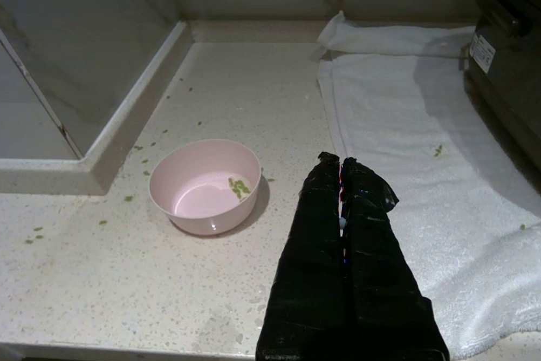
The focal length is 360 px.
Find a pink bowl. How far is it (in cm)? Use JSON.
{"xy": [193, 195], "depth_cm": 41.0}
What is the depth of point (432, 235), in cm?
36.6
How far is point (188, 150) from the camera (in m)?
0.405
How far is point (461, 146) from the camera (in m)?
0.453
